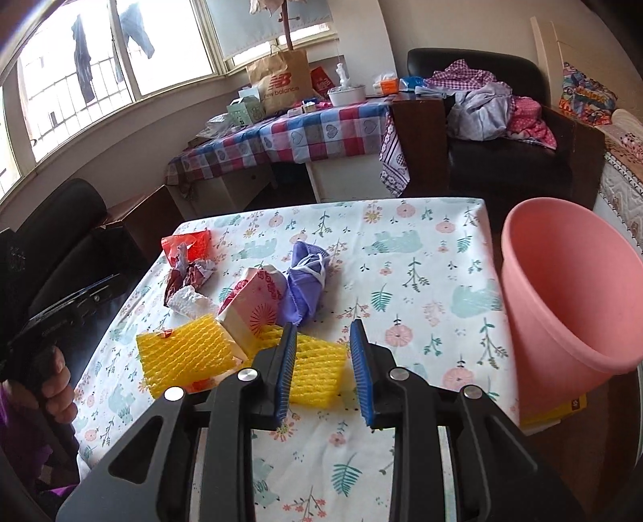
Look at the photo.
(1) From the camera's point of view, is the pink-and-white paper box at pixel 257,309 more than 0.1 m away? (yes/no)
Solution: Yes.
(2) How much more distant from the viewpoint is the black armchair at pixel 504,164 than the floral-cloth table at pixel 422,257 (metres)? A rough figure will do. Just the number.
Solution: 0.41
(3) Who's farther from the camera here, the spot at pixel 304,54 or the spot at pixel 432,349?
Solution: spot at pixel 304,54
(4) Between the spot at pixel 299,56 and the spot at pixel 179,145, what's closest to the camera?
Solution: spot at pixel 299,56
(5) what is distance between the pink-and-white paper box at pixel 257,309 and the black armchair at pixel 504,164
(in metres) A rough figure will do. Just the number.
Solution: 0.92
